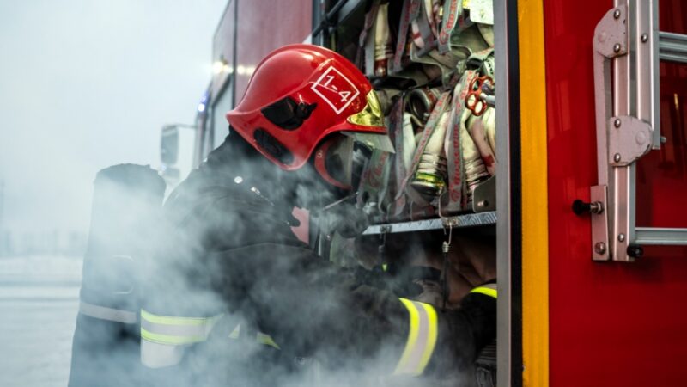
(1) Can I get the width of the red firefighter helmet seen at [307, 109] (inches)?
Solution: 10.6 in.
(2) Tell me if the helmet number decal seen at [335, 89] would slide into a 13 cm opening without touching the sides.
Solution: Yes.
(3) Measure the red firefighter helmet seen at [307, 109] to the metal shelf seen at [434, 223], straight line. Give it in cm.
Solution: 41.0 cm.
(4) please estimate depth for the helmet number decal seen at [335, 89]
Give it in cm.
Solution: 177.0 cm.
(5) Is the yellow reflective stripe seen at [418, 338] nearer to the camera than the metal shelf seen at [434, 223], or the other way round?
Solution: The yellow reflective stripe.
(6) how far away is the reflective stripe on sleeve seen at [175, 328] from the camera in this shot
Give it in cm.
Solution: 152.4 cm.
